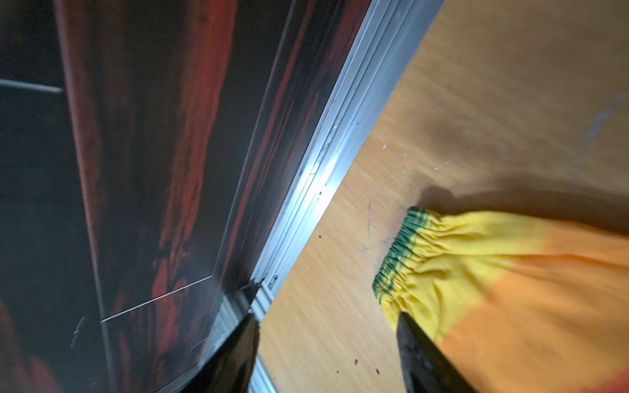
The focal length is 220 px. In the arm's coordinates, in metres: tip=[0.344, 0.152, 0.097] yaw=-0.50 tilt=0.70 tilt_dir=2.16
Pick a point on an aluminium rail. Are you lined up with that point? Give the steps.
Aluminium rail: pixel (323, 163)
Going straight down, the gripper lands at: (391, 252)
Gap right in the picture ≈ -0.081 m
Gap up in the picture ≈ 0.061 m
Picture right, in the arm's axes = (cos(yaw), sin(yaw)) = (cos(-0.50), sin(-0.50)) = (0.878, -0.479)
Picture up, in the arm's axes = (-sin(yaw), cos(yaw)) = (0.479, 0.878)
Move = gap right × picture right + gap up × picture up = -0.081 × (0.878, -0.479) + 0.061 × (0.479, 0.878) = (-0.042, 0.092) m
Target = tip + move = (0.344, 0.152) + (-0.042, 0.092) = (0.302, 0.244) m
Length of the move = √((-0.042)² + 0.092²) = 0.101 m
Lined up (within 0.02 m)? 0.101 ≥ 0.02, so no
